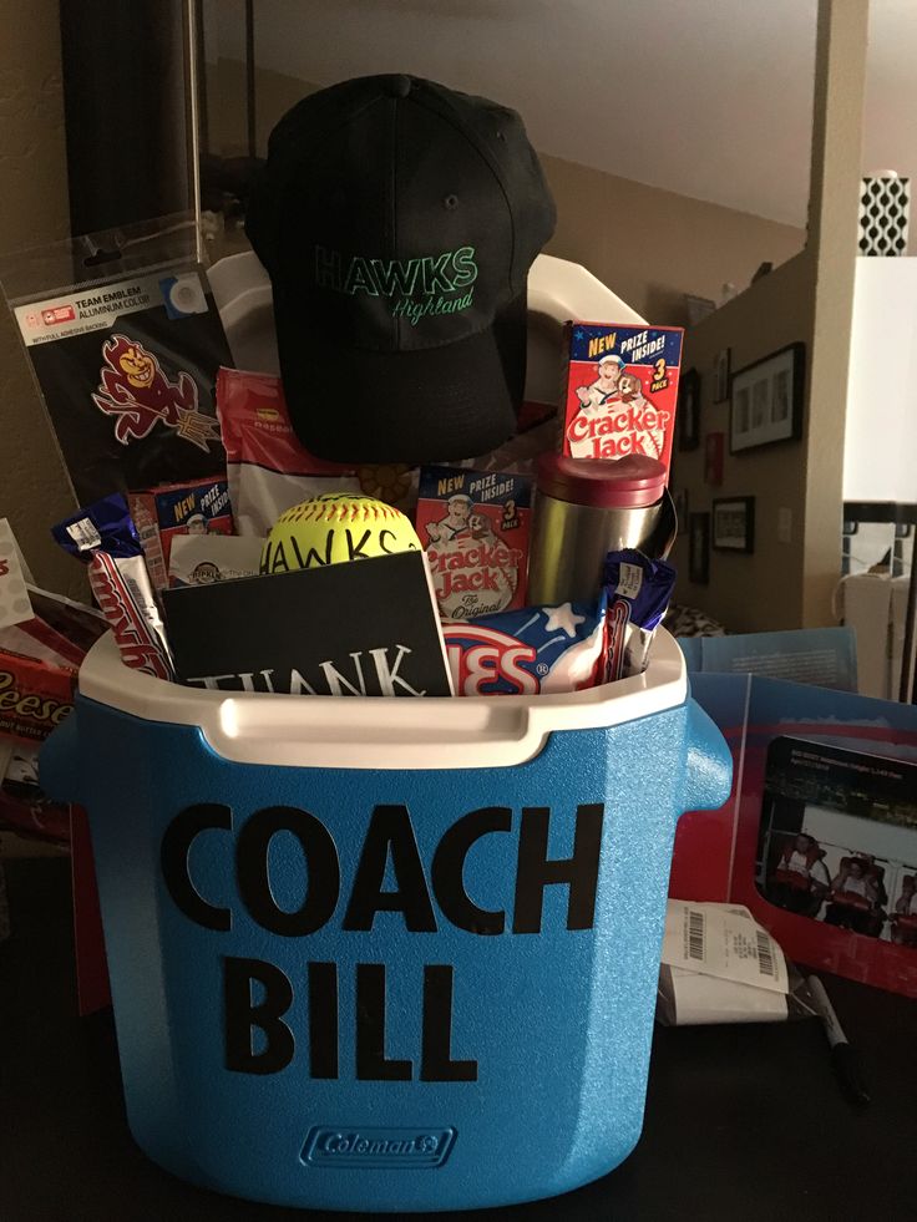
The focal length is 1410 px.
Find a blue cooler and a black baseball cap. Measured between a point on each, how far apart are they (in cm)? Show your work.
Blue cooler: pixel (385, 926), depth ≈ 79.0 cm
Black baseball cap: pixel (399, 267), depth ≈ 95.5 cm
Gap in the image plane ≈ 41.0 cm
Depth gap = 95.5 − 79.0 = 16.5 cm
Total distance = √(gap in the image plane² + depth gap²) = √(41.0² + 16.5²) = 44.2 cm
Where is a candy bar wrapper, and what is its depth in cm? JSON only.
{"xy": [120, 581], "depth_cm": 84.2}
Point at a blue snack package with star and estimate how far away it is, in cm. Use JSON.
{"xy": [528, 650], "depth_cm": 83.8}
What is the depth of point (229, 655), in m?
0.81
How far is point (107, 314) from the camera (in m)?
1.01
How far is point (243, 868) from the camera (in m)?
0.79
